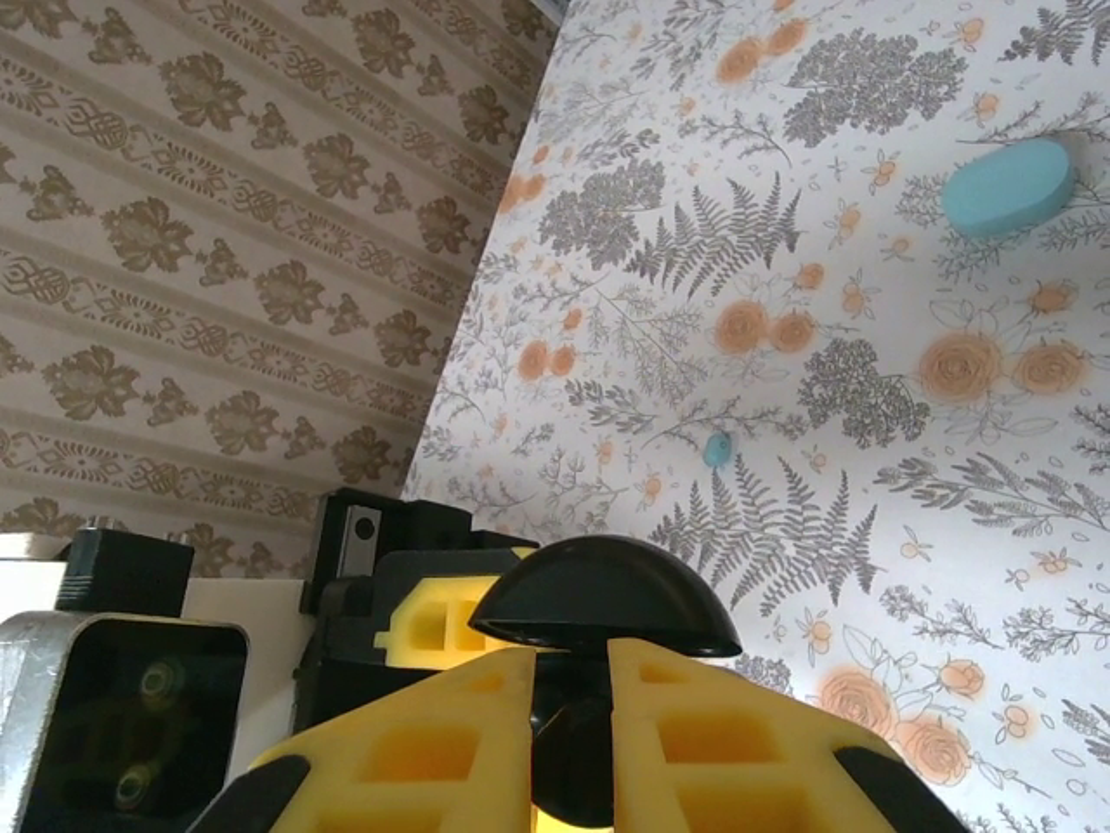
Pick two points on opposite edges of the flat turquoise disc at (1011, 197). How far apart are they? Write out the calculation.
True size ≈ 4.5 cm
Opposite edges: (994, 151), (1023, 228)
Size in pixels = √((1023 - 994)² + (228 - 151)²) = 82 px
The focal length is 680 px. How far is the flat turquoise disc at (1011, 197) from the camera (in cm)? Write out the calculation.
Depth = focal length · true size / size in pixels = 680 · 4.5 / 82 = 37.3 cm
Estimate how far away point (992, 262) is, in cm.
37.3
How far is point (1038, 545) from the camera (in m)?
0.324
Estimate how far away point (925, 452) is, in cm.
37.2
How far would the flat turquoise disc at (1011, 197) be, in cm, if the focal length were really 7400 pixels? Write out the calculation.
Depth = focal length · true size / size in pixels = 7400 · 4.5 / 82 = 406.1 cm
